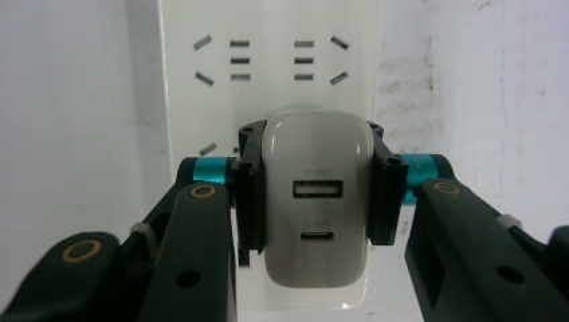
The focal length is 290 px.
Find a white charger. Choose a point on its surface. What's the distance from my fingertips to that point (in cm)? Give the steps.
Where the fingertips would meet: pixel (307, 177), depth ≈ 11.2 cm
White charger: pixel (317, 149), depth ≈ 8.8 cm
Forward = object depth − fingertip depth = 8.8 − 11.2 = -2.4 cm
Right of the fingertips ≈ 0.1 cm
Down from the fingertips ≈ -1.0 cm
Distance = √(forward² + right² + down²) = √((-2.4)² + 0.1² + (-1.0)²) = 2.6 cm
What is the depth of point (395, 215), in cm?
8.8
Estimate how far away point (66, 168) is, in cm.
14.9
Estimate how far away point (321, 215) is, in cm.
9.2
